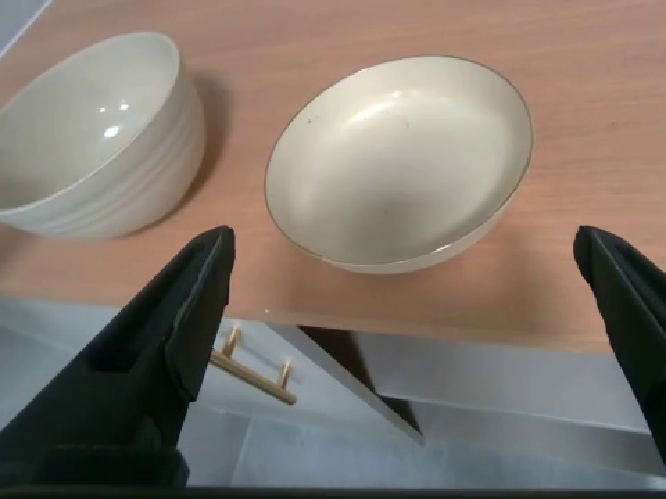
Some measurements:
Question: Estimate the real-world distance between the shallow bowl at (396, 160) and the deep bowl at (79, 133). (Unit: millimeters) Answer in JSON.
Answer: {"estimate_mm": 241}

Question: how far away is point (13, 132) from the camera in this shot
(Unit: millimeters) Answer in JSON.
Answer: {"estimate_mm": 332}

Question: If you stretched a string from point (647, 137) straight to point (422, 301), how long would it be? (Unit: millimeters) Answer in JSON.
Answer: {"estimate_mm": 152}

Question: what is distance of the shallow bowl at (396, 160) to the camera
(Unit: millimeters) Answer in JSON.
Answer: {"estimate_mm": 280}

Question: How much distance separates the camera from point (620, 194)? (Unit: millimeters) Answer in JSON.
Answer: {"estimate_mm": 217}

